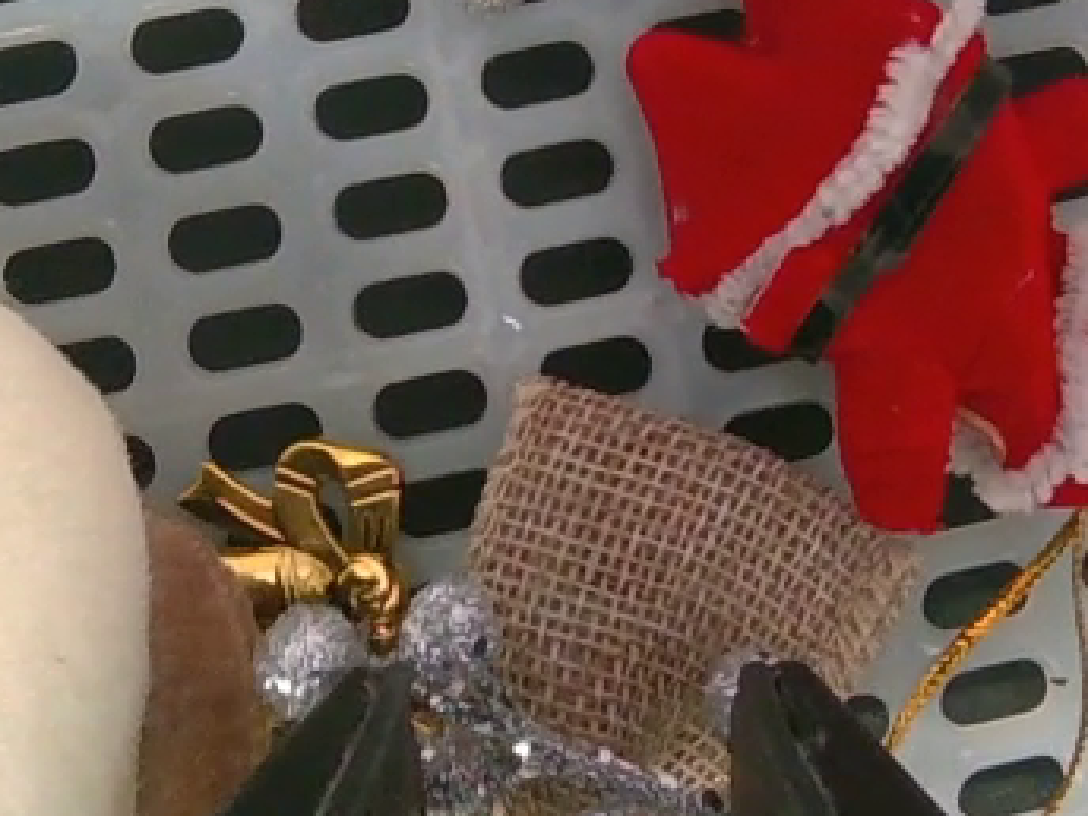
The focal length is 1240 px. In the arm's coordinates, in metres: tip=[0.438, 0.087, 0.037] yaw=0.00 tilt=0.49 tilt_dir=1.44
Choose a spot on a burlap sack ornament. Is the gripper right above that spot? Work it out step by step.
Burlap sack ornament: pixel (653, 564)
Going straight down, the gripper lands at: (572, 695)
Gap right in the image ~ 0.007 m
Gap up in the image ~ 0.011 m
Image right, in the arm's axes = (cos(yaw), sin(yaw)) = (cos(0.00), sin(0.00)) = (1.000, 0.000)
Image up, in the arm's axes = (-sin(yaw), cos(yaw)) = (0.000, 1.000)
Move = gap right * image right + gap up * image up = 0.007 * (1.000, 0.000) + 0.011 * (0.000, 1.000) = (0.007, 0.011) m
Goal = tip + move = (0.438, 0.087) + (0.007, 0.011) = (0.445, 0.098) m
Distance to move = sqrt(0.007**2 + 0.011**2) = 0.013 m
Lined up (within 0.02 m)? 0.013 < 0.02, so yes
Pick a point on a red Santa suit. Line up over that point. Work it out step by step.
Red Santa suit: pixel (921, 264)
Going straight down, the gripper lands at: (572, 695)
Gap right in the image ~ 0.030 m
Gap up in the image ~ 0.036 m
Image right, in the arm's axes = (cos(yaw), sin(yaw)) = (cos(0.00), sin(0.00)) = (1.000, 0.000)
Image up, in the arm's axes = (-sin(yaw), cos(yaw)) = (0.000, 1.000)
Move = gap right * image right + gap up * image up = 0.030 * (1.000, 0.000) + 0.036 * (0.000, 1.000) = (0.030, 0.036) m
Goal = tip + move = (0.438, 0.087) + (0.030, 0.036) = (0.468, 0.123) m
Distance to move = sqrt(0.030**2 + 0.036**2) = 0.047 m
Lined up already (within 0.02 m)? 0.047 >= 0.02, so no
